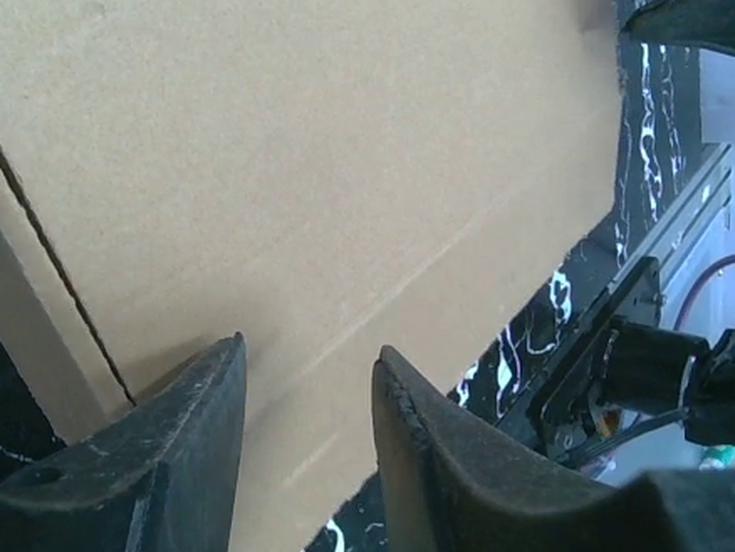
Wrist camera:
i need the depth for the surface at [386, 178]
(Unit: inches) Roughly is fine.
7 inches.

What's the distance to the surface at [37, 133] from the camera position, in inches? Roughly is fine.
4 inches.

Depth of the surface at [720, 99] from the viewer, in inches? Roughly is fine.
24 inches.

